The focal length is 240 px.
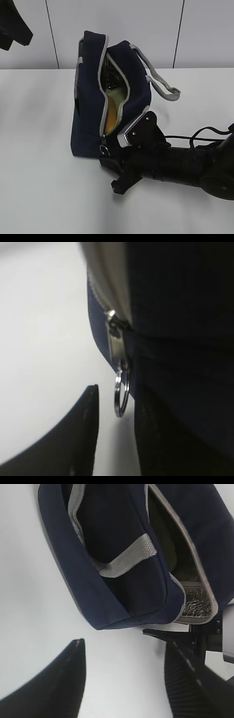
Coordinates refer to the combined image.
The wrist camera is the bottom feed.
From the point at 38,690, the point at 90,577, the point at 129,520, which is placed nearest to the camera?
the point at 38,690

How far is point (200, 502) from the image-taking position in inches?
10.32

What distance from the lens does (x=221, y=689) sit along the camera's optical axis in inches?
2.97

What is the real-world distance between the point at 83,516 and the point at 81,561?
5.4cm

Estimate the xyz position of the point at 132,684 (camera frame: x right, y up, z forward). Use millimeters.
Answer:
(26, -138, 402)

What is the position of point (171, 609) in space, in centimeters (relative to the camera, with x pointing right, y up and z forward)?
(5.7, -0.9, 25.1)

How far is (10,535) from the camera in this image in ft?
1.147

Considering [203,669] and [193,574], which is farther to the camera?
[193,574]

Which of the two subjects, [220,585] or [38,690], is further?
[220,585]

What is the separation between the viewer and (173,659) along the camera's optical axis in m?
0.103

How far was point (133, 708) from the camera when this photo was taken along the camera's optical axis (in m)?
0.402

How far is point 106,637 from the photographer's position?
38.9 cm

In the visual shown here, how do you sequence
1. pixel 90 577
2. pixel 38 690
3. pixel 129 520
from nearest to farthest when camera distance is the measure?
pixel 38 690, pixel 129 520, pixel 90 577

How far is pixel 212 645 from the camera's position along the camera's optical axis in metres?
0.312

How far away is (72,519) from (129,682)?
0.270 metres

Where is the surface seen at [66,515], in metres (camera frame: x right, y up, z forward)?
(-0.059, 0.101, 0.281)

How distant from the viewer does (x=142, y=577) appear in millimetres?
237

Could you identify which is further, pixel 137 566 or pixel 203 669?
pixel 137 566

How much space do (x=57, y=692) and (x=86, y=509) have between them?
22.9 cm

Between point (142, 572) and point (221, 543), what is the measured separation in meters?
0.101

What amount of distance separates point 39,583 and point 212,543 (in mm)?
244

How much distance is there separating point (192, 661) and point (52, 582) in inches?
11.99

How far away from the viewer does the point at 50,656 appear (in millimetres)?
364
